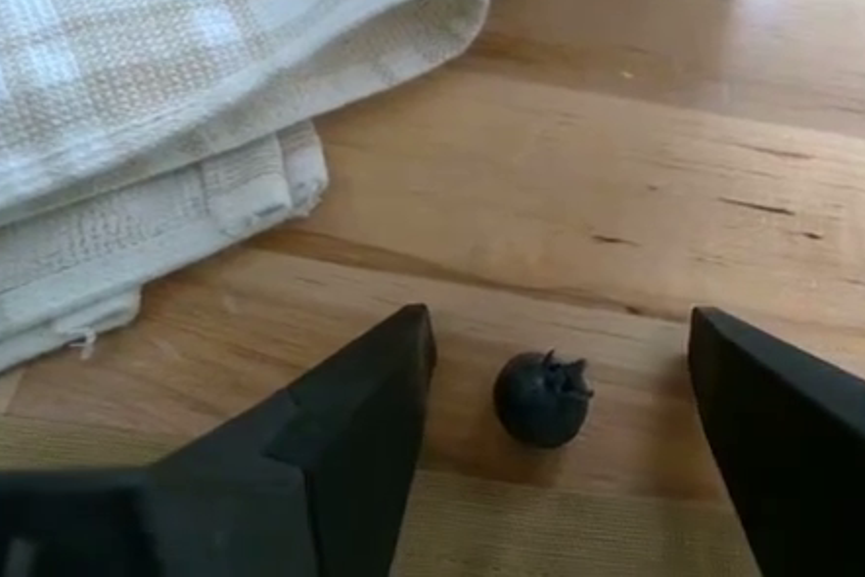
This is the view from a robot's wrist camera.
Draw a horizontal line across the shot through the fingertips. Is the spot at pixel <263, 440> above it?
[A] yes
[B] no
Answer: [B] no
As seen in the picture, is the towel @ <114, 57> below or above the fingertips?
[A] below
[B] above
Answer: [B] above
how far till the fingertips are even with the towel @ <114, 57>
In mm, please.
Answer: 14 mm
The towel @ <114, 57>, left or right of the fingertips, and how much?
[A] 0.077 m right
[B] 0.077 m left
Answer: [B] 0.077 m left
